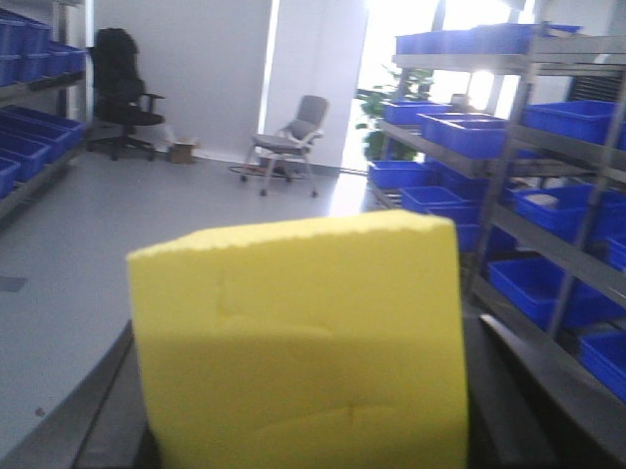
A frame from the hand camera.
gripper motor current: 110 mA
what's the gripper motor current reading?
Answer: The gripper motor current is 110 mA.
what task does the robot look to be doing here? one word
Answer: Carrying
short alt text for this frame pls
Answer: Yellow object held up in a storage room
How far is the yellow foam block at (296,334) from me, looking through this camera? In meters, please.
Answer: I'd estimate 0.075 metres.
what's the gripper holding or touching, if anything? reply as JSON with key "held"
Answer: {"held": "yellow block-like object"}
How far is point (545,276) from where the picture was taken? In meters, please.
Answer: Point (545,276) sits about 2.625 metres away.
